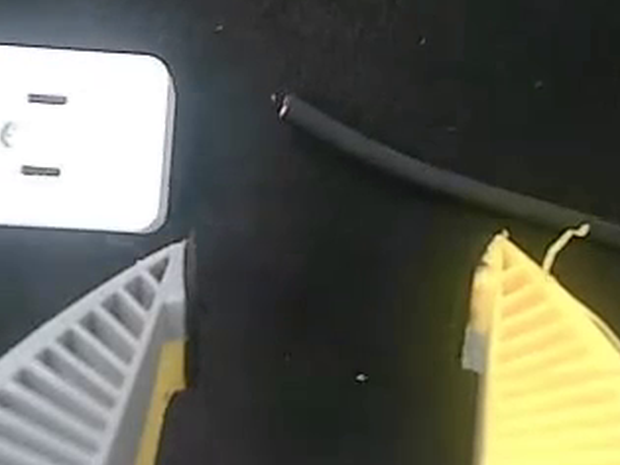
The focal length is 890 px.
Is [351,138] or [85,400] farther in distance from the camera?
[351,138]

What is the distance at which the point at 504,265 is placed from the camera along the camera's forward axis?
0.121m

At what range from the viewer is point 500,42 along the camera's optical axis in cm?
18.6

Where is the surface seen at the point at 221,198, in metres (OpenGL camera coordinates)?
(-0.017, 0.007, -0.174)

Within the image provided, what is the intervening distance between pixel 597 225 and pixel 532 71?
0.034 meters

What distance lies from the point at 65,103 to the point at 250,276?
0.163 feet

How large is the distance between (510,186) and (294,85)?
4.9 cm

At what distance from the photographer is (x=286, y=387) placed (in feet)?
0.572

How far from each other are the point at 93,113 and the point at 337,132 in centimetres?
5.1

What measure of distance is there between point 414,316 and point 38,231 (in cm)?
7.4

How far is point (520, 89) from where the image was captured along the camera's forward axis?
18.6 cm

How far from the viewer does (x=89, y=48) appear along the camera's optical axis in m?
0.170

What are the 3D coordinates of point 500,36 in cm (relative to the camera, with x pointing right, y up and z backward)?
(4.0, 4.1, -18.6)

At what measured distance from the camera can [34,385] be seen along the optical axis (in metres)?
0.099

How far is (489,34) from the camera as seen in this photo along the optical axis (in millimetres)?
186

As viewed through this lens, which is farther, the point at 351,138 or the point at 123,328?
the point at 351,138

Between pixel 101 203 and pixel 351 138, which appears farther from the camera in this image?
pixel 351 138

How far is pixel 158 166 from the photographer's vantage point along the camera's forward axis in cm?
14.9

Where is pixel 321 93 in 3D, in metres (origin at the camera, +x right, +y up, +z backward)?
(0.002, 0.028, -0.179)

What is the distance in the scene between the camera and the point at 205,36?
0.175 meters

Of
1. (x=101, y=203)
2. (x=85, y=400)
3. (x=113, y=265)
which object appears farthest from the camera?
(x=113, y=265)

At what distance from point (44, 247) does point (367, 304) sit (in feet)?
0.206

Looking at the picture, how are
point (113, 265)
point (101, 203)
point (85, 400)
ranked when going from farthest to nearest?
point (113, 265) > point (101, 203) > point (85, 400)
